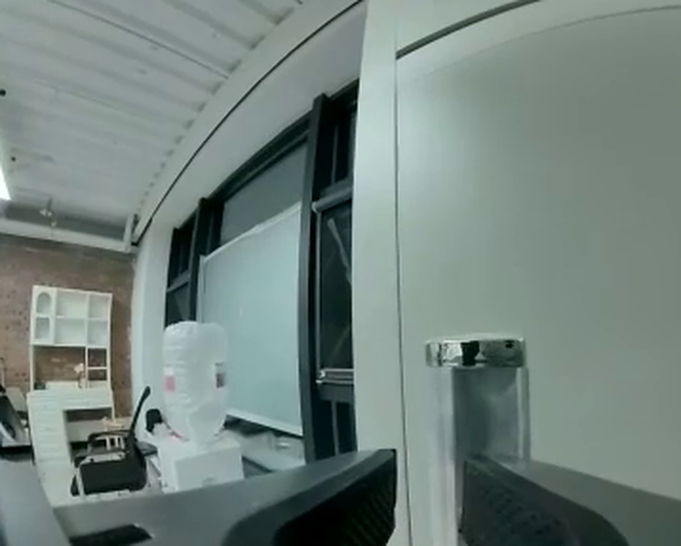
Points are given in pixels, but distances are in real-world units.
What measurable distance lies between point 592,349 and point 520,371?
2.7 centimetres

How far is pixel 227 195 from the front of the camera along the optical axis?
2680mm

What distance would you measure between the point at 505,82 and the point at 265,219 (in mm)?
2073

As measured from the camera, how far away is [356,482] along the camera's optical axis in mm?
76

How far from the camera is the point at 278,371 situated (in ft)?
5.08

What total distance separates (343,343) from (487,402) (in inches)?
49.83

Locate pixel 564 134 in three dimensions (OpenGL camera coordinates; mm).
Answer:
(82, 59, -87)

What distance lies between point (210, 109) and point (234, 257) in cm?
109.0

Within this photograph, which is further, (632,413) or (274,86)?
(274,86)

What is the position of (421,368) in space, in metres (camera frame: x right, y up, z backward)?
(0.033, -0.041, -0.115)

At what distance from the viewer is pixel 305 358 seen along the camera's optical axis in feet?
4.07

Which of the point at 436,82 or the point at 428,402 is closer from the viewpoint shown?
the point at 428,402

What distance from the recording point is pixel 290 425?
1418 millimetres

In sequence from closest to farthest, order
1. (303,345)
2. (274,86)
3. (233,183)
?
(303,345) → (274,86) → (233,183)

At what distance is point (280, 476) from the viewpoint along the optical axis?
78 millimetres

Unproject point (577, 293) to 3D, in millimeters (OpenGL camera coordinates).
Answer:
(78, -5, -74)

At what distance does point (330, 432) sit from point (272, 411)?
18.95 inches

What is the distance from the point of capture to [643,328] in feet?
0.18

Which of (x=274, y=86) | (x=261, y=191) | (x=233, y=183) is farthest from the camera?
(x=233, y=183)

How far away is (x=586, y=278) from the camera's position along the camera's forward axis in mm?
73

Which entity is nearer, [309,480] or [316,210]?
[309,480]

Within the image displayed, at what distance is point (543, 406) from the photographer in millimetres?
75

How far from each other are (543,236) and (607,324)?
1.55 inches
